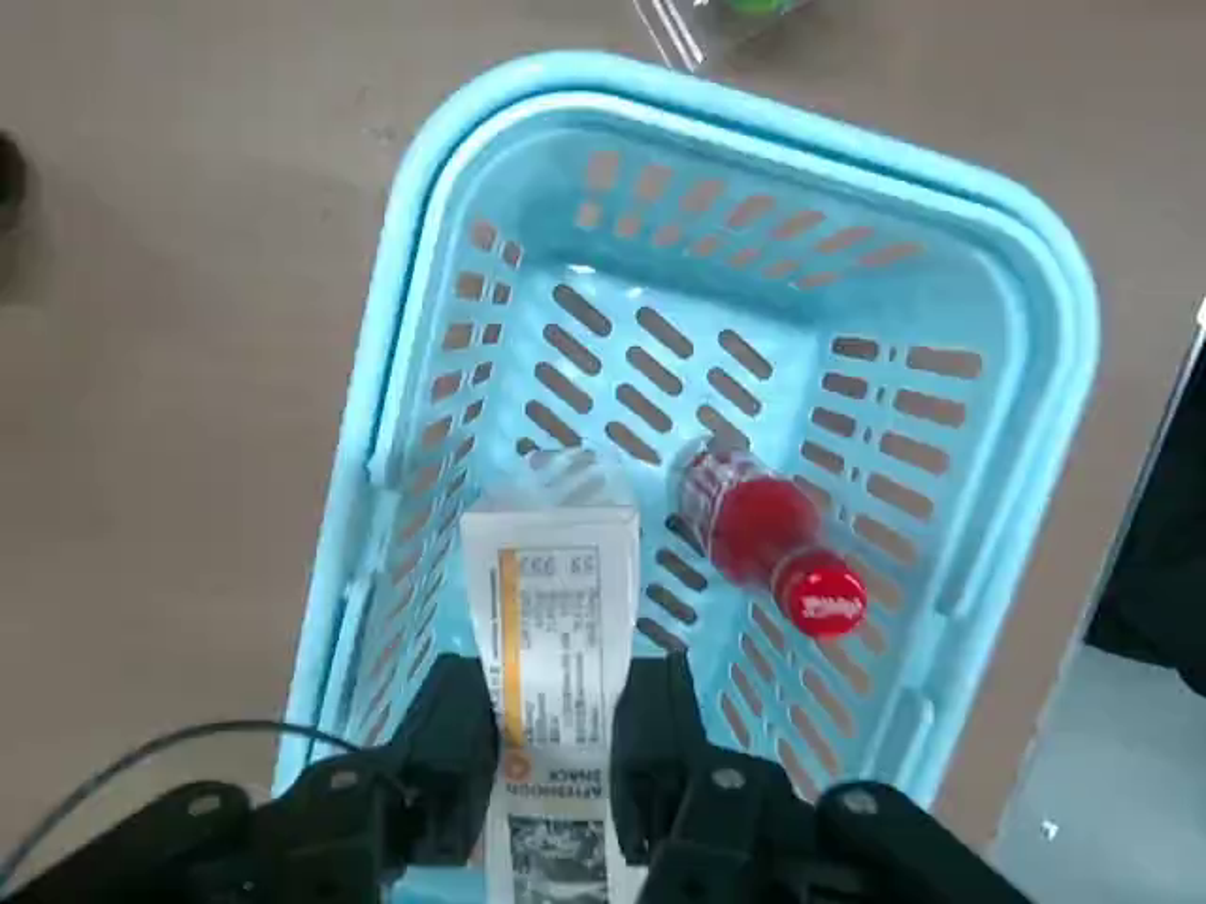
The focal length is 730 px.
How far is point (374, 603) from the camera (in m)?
0.248
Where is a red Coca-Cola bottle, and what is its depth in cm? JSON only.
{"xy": [750, 518], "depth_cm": 29.3}
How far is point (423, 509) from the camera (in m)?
0.294
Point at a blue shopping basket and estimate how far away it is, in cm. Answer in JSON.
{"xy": [637, 258], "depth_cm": 38.5}
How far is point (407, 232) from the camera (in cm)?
21.7
